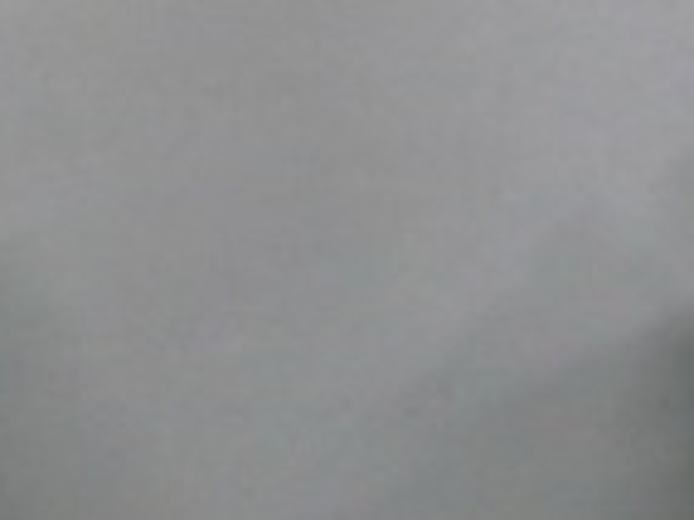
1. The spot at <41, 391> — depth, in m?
Roughly 0.101 m.
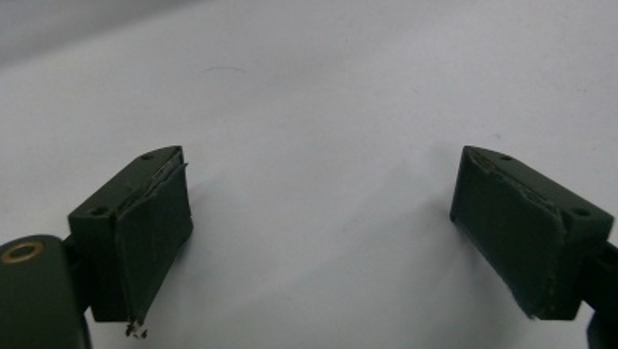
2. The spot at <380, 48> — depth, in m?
Roughly 0.135 m.
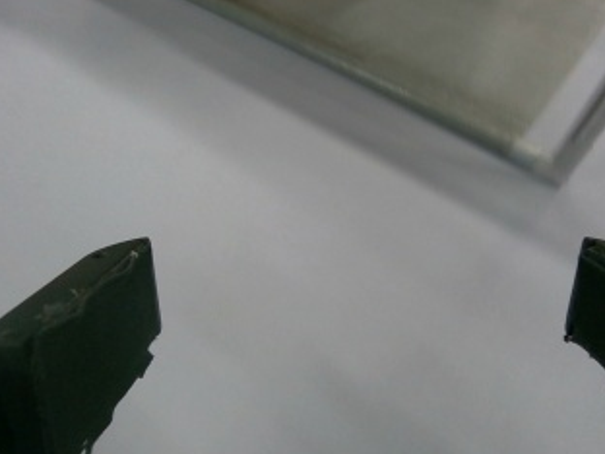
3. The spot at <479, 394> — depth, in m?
Roughly 0.162 m.
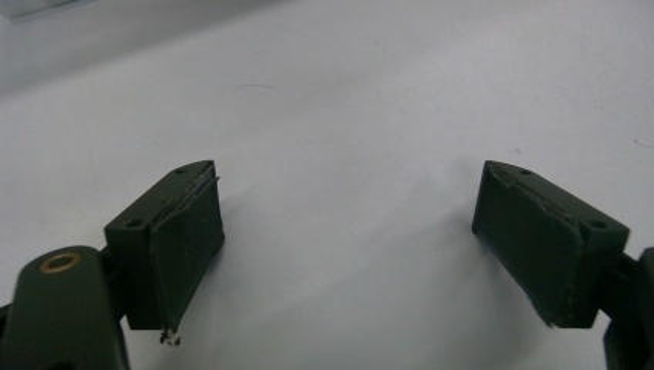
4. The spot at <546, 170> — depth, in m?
Roughly 0.114 m.
